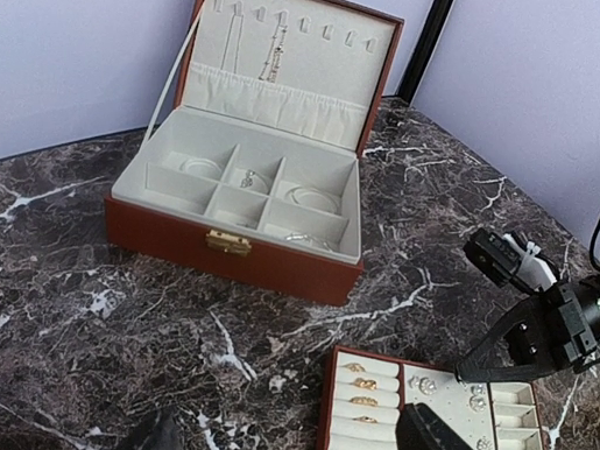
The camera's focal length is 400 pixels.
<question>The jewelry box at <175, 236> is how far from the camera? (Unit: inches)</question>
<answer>about 13.1 in</answer>
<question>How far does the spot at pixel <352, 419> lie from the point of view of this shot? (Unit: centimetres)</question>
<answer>about 26.9 cm</answer>
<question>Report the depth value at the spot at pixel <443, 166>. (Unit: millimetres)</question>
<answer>about 646 mm</answer>
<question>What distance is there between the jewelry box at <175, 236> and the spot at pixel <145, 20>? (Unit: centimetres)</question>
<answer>about 28.7 cm</answer>
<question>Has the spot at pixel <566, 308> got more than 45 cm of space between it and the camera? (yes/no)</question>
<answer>no</answer>
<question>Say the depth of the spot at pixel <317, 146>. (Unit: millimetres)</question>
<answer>about 455 mm</answer>
